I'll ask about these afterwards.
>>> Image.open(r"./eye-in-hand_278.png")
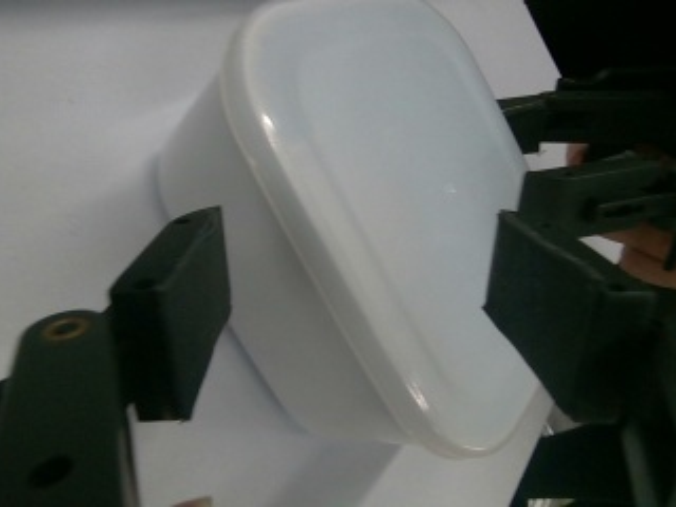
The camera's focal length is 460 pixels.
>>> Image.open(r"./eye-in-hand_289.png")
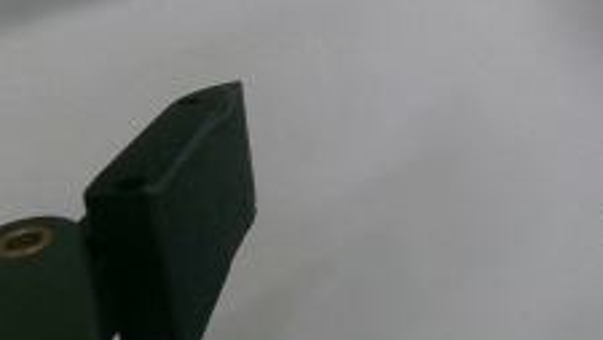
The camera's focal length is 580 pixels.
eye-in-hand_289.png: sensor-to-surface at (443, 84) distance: 18.1 cm
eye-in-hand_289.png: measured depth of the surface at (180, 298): 8.2 cm
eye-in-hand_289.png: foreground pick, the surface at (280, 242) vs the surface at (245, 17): The surface at (280, 242)
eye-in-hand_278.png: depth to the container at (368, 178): 11.0 cm
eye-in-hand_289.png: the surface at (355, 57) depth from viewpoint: 18.4 cm
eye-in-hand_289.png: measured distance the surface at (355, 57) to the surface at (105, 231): 12.2 cm
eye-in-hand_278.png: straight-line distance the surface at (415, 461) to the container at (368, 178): 12.9 cm
